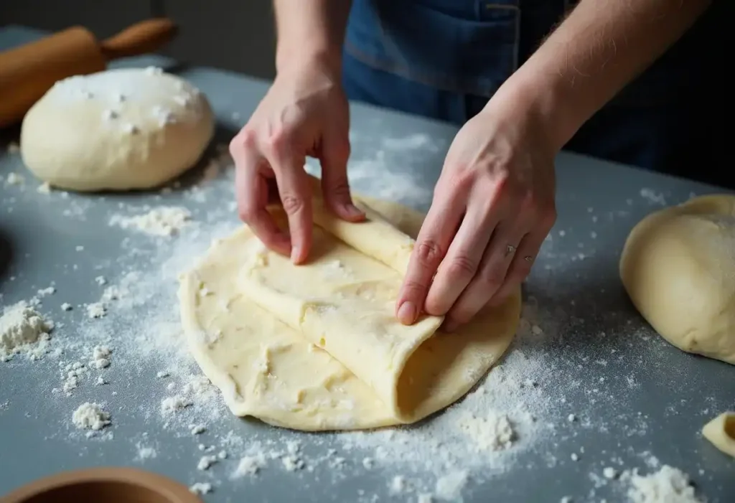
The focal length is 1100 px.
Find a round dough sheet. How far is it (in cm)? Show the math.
Location: (311, 371)
Endpoints: (185, 333), (485, 371)
Apparent size = sqrt((485 - 185)^2 + (371 - 333)^2) = 302 px
True size ≈ 24.2 cm
Distance from the camera = focal length * true size / apparent size = 1100 * 24.2 / 302 = 88.1 cm
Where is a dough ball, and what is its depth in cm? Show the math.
Location: (116, 130)
Endpoints: (21, 143), (213, 117)
Apparent size = sqrt((213 - 21)^2 + (143 - 117)^2) = 194 px
True size ≈ 19.1 cm
Distance from the camera = focal length * true size / apparent size = 1100 * 19.1 / 194 = 108.3 cm
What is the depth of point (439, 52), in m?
1.118
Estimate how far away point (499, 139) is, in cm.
85.1
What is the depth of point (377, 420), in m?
0.838
